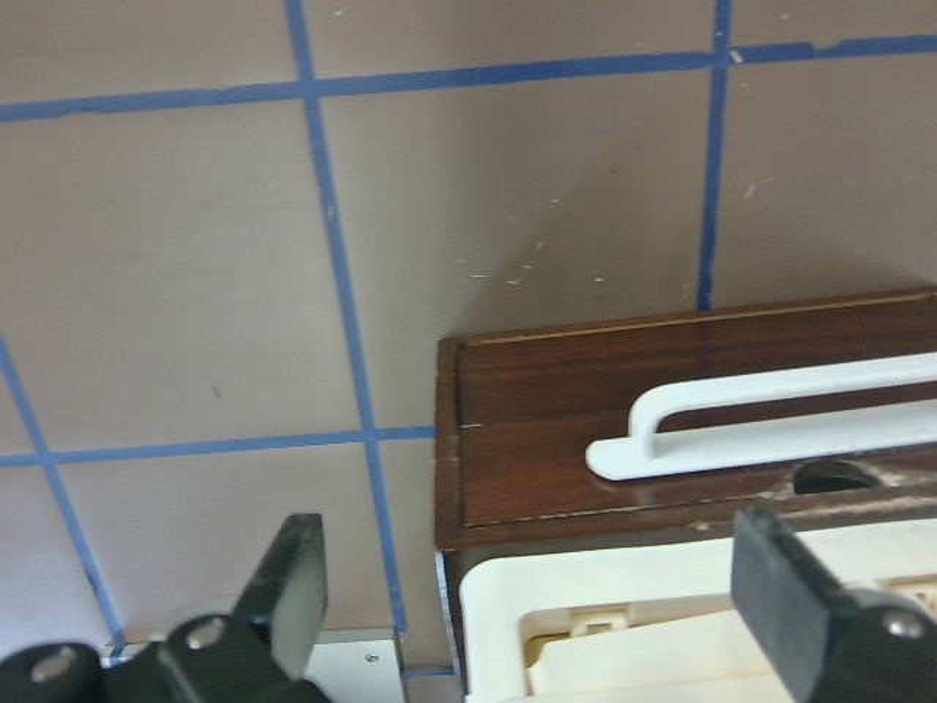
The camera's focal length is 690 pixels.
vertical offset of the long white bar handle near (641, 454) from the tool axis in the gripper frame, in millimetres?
In the gripper frame, the vertical correction needed to align with the long white bar handle near (641, 454) is 39 mm down.
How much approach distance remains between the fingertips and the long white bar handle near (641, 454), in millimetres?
The long white bar handle near (641, 454) is 147 mm ahead.
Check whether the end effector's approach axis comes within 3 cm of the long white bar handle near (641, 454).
no
